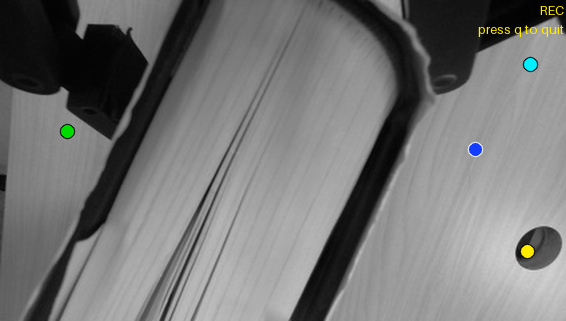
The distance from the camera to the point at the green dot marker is 25cm.
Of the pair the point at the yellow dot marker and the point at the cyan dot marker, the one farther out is the point at the yellow dot marker.
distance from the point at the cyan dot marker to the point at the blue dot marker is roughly 9cm
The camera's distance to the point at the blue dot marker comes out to 27cm.
